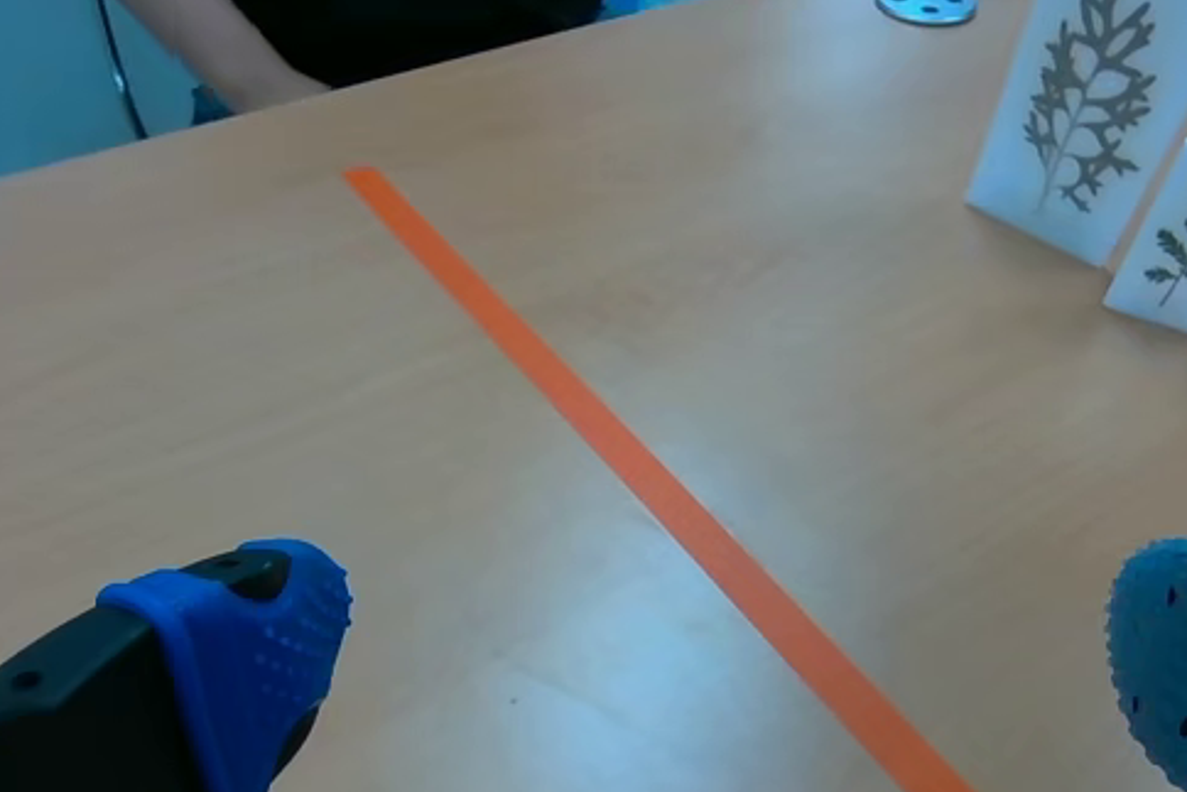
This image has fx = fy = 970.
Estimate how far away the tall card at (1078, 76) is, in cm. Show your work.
Actual span ≈ 9.2 cm
Endpoints: (1018, 46), (1180, 127)
Apparent span = sqrt((1180 - 1018)^2 + (127 - 46)^2) = 181 px
Distance from the camera = focal length * actual span / apparent span = 970 * 9.2 / 181 = 49.3 cm
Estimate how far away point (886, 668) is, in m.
0.36
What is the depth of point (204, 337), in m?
0.46
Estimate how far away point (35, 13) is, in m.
0.88
